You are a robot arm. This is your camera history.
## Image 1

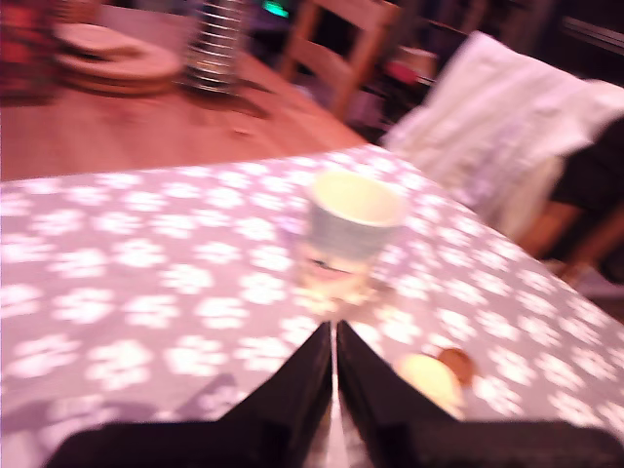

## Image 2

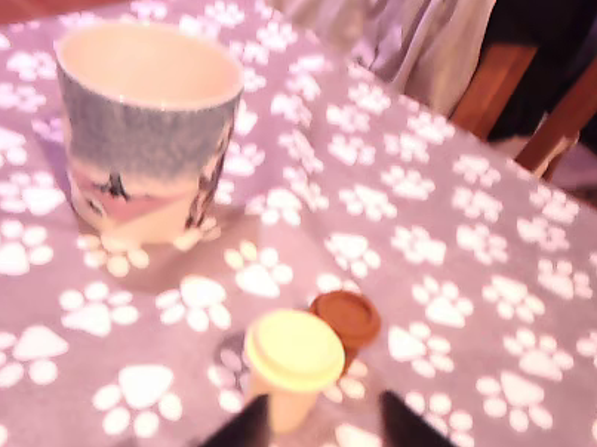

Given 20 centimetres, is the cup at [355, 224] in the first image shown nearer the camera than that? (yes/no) No
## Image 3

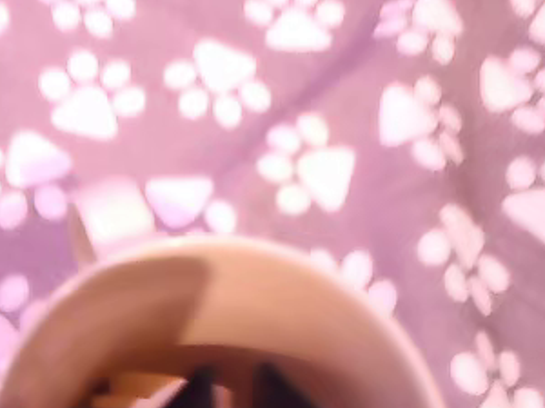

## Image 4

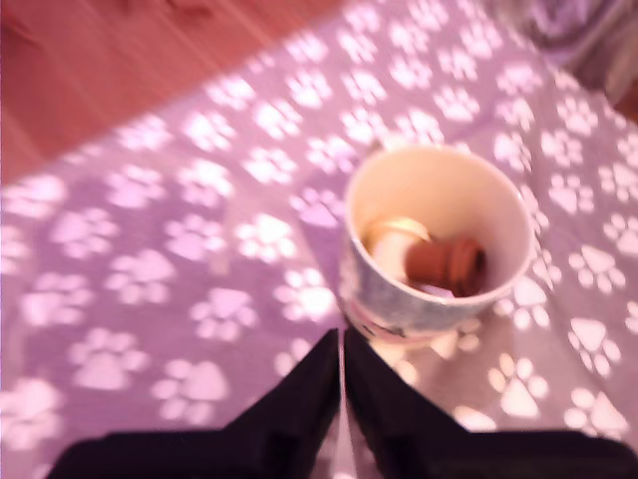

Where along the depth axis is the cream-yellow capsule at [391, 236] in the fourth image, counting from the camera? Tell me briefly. Maybe 23.8 centimetres.
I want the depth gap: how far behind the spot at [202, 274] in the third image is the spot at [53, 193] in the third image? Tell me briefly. Roughly 7.6 centimetres.
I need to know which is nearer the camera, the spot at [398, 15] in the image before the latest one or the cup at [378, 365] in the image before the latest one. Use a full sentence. The cup at [378, 365] in the image before the latest one is closer to the camera.
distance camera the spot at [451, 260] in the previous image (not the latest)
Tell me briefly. It's 24.2 centimetres away.
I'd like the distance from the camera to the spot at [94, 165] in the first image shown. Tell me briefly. It's roughly 43.3 centimetres from the lens.
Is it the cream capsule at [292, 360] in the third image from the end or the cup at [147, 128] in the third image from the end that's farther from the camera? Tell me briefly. Looks like the cup.
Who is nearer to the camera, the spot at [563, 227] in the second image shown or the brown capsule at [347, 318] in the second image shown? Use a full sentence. The brown capsule at [347, 318] in the second image shown is nearer the lens.
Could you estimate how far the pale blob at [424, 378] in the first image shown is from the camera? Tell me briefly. That's 26.0 centimetres.
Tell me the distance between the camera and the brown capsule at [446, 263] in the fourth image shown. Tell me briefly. 21.2 centimetres.
